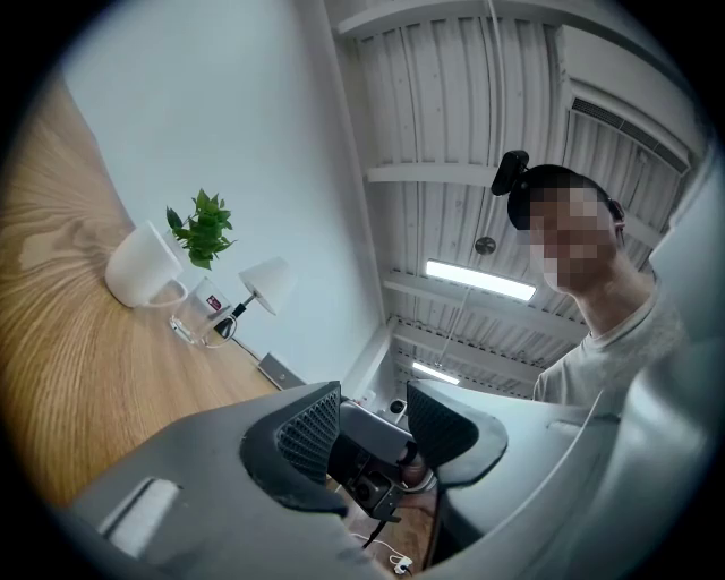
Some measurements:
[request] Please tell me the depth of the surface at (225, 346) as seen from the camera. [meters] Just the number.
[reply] 0.434
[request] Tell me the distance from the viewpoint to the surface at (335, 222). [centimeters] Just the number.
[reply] 177.9
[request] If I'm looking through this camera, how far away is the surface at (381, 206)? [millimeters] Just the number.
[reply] 2222
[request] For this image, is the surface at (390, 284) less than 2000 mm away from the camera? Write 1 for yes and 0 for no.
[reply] 0
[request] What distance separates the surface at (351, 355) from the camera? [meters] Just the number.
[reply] 2.840
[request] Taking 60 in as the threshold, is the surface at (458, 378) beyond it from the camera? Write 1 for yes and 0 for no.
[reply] 1
